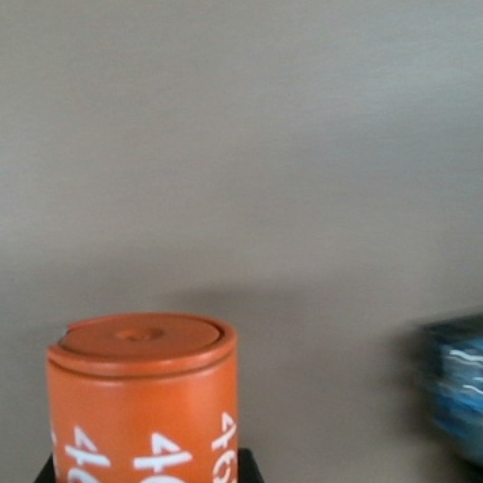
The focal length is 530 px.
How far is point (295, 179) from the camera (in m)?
0.172
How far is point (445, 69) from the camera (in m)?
0.165
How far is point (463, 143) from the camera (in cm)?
16.9
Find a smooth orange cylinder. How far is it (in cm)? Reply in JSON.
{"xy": [143, 385], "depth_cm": 10.7}
